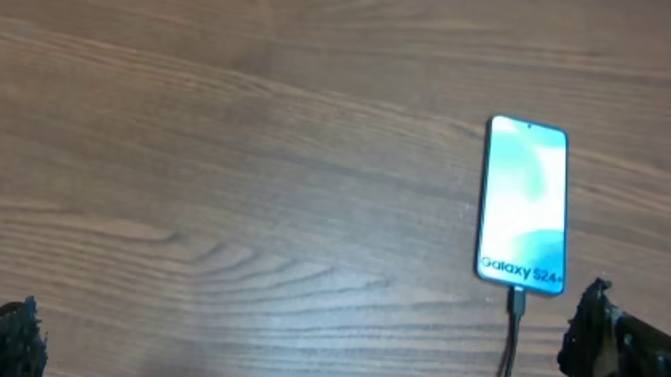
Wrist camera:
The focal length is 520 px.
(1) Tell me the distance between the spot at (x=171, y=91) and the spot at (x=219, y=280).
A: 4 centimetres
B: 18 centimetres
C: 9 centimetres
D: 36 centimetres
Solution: B
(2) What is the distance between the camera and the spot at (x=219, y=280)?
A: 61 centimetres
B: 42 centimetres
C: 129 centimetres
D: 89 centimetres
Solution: B
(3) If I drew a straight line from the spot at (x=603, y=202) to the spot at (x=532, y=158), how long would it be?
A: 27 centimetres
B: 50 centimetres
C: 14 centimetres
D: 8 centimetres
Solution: D
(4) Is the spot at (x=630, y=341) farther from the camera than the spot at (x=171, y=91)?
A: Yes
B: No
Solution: B
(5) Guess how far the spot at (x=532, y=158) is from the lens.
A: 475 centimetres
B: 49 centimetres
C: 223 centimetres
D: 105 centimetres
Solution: B
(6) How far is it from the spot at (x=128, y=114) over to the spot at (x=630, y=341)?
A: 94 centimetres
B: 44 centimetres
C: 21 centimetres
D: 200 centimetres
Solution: B
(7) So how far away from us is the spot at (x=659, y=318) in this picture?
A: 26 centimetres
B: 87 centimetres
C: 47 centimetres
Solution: C
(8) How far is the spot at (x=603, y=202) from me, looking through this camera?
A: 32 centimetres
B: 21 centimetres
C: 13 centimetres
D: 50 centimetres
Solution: D
